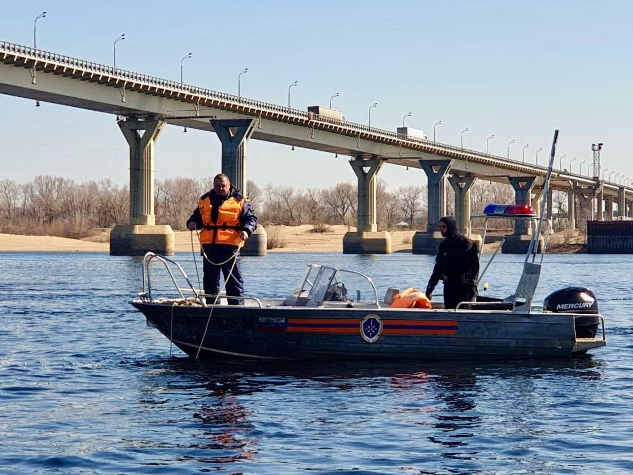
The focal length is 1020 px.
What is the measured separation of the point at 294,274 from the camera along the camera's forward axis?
53908mm

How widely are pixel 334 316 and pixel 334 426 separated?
13.5ft

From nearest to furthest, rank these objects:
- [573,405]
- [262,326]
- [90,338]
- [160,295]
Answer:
1. [573,405]
2. [262,326]
3. [90,338]
4. [160,295]

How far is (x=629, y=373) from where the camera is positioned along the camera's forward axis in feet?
51.7

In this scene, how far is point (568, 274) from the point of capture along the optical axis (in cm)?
5467

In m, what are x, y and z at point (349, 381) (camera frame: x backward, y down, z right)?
(-14.24, 2.01, 0.46)

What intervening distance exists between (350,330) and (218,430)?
4.61 m

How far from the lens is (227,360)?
51.9ft

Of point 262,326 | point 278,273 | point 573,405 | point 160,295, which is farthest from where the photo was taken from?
point 278,273

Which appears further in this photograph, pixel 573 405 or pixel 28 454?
pixel 573 405

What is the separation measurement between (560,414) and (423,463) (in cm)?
316

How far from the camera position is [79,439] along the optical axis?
34.0ft

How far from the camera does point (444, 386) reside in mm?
13972

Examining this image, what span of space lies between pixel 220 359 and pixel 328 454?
20.4ft

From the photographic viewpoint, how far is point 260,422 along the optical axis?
11.4m

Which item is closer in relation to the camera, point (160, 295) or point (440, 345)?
point (440, 345)

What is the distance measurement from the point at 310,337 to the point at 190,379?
197cm

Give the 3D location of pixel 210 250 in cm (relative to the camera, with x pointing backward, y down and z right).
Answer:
(-1586, 20, -166)

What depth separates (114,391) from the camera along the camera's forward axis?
44.1 ft

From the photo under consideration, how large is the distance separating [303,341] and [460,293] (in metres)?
2.60

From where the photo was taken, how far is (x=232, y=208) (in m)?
15.7

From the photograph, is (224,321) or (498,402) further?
(224,321)

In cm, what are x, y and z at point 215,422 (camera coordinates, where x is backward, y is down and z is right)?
(-1139, 208, -113)
